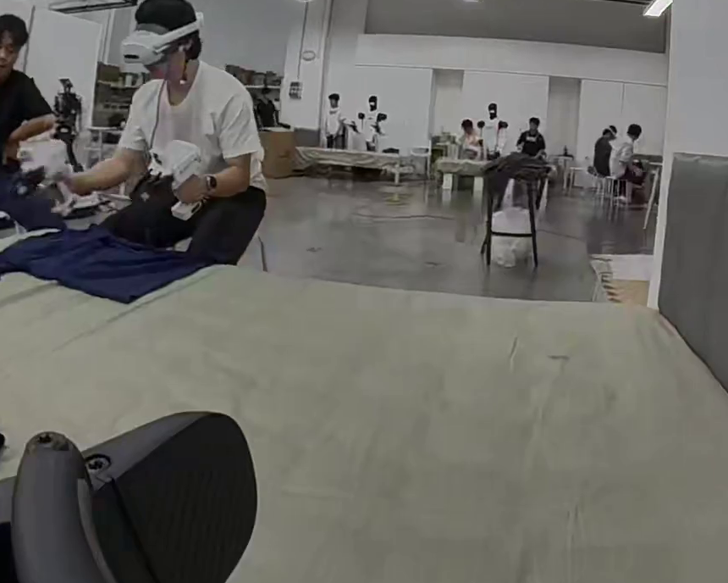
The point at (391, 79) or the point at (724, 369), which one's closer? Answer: Should be the point at (724, 369).
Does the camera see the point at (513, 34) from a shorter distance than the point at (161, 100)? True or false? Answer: false
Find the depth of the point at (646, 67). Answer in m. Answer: Maybe 6.14 metres.
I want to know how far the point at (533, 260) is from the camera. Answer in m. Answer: Approximately 3.20 metres.
